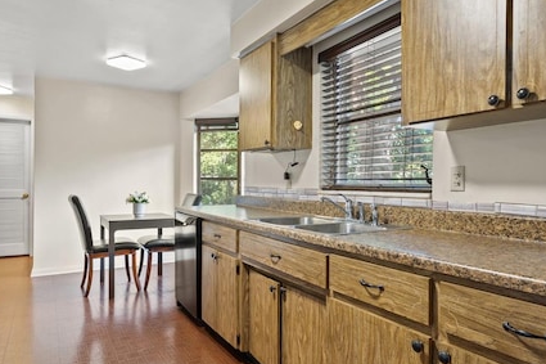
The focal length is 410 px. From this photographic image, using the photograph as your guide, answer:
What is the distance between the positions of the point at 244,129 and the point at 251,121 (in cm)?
13

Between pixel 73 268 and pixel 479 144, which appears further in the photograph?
pixel 73 268

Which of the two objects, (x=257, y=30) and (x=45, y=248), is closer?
(x=257, y=30)

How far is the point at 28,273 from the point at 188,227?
3.06 m

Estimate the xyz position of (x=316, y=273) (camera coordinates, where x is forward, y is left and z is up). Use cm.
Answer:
(181, -20, -41)

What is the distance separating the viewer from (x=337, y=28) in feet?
8.17

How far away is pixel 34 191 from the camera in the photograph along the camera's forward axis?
492cm

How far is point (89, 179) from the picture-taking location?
208 inches

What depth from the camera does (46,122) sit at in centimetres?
500

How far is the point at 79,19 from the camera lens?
325 cm

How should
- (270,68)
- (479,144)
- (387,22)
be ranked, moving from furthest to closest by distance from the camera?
(270,68) > (387,22) > (479,144)

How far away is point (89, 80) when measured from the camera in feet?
16.8

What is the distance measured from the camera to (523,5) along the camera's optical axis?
1.35m

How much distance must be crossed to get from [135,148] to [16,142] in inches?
89.1

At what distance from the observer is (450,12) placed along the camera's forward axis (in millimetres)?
1592

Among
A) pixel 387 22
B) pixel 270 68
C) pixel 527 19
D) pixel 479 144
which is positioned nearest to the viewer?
pixel 527 19

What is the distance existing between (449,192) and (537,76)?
74 centimetres

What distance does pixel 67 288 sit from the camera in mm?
4340

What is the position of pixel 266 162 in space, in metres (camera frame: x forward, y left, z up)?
(3.62, 0.06, 0.17)

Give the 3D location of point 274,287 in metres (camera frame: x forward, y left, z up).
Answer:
(2.19, -0.01, -0.57)

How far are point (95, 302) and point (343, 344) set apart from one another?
3.03 m

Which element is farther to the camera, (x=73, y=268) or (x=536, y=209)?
(x=73, y=268)

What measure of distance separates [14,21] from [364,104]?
2.85 m
